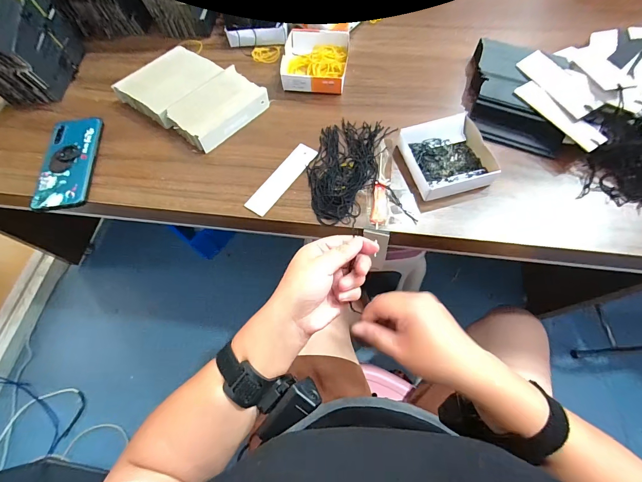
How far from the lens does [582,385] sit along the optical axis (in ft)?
3.315

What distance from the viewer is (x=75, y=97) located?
0.527 m

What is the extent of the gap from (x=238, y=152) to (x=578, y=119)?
46.1cm

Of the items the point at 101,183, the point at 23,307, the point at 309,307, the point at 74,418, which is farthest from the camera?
the point at 23,307

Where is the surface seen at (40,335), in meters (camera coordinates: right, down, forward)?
(-1.012, 0.342, 1.110)

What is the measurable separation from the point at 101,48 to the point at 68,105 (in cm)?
13.4

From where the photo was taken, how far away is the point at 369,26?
56.4 centimetres

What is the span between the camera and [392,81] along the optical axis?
0.511 metres

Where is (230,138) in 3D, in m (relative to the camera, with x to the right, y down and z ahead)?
(-0.138, -0.156, 0.469)

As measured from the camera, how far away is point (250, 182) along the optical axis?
0.438 metres

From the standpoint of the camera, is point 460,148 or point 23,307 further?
point 23,307

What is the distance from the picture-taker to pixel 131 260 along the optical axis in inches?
45.46

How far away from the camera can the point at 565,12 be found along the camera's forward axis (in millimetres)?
548

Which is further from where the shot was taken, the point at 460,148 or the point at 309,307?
the point at 460,148

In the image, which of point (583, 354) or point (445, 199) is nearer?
point (445, 199)

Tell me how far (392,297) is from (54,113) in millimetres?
624

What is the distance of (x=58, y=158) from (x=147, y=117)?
0.137 metres

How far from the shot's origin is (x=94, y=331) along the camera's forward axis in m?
1.106

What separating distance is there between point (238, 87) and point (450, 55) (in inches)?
14.15

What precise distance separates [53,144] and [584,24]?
2.940 ft

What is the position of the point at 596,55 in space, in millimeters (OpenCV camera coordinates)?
(405, -272, 452)

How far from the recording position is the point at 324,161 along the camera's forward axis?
440mm

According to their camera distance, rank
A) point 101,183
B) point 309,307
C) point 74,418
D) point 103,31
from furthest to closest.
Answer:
point 74,418
point 103,31
point 101,183
point 309,307
